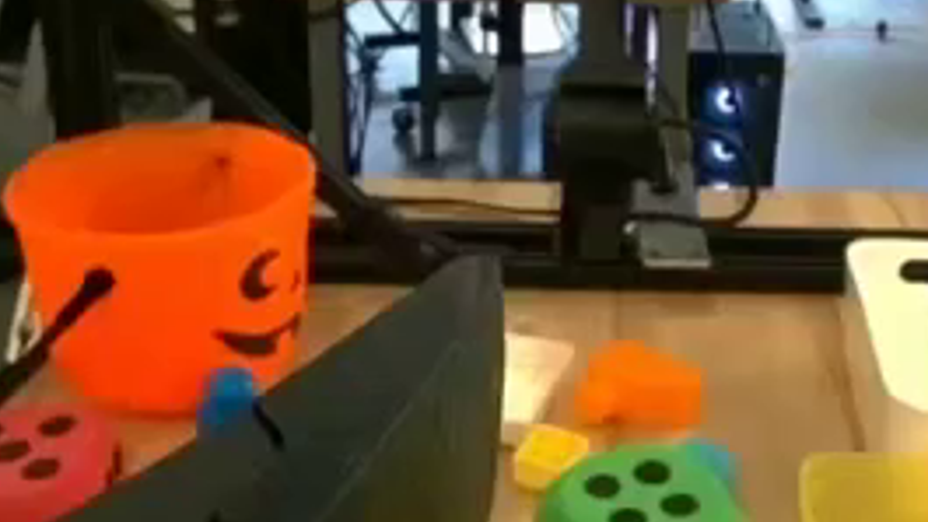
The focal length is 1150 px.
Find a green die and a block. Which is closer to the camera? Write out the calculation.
Green die: pixel (639, 520), depth ≈ 50.3 cm
Block: pixel (639, 390), depth ≈ 68.8 cm
Depths: 50.3 < 68.8
Answer: green die
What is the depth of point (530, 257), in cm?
86.3
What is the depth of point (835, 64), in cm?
418.8
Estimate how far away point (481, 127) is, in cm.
321.5
